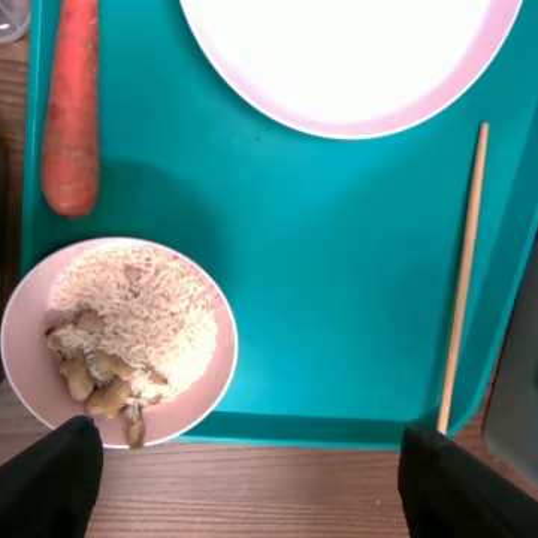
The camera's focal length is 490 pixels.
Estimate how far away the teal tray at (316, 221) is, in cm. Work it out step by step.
Real size ≈ 30.4 cm
Edge pixels: (23, 224), (537, 224)
Apparent size = 537 - 23 = 514 px
Distance from the camera = focal length · real size / apparent size = 490 · 30.4 / 514 = 29.0 cm
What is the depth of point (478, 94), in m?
0.29
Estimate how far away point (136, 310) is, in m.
0.27
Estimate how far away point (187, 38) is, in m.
0.26
